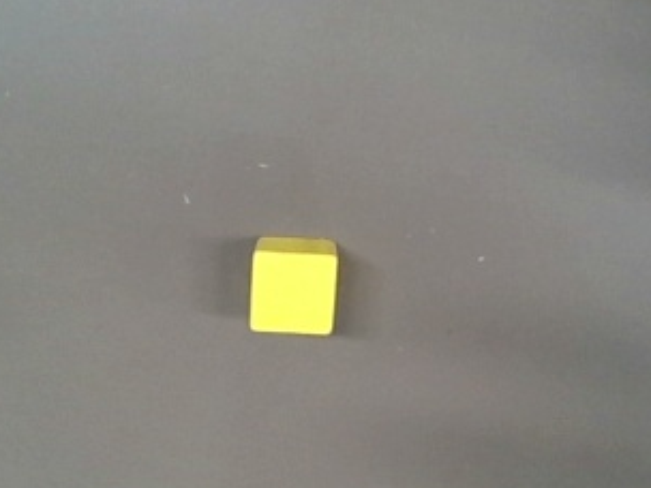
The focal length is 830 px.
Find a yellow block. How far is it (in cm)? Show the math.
Position in the image: (292, 270)
Edge pixels: (291, 333), (296, 239)
Size in the image = sqrt((296 - 291)^2 + (333 - 239)^2) = 94 px
Actual size ≈ 5.7 cm
Depth = focal length * actual size / size in the image = 830 * 5.7 / 94 = 50.3 cm
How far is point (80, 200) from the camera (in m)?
0.530
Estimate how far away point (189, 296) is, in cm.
54.3
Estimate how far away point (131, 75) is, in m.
0.511
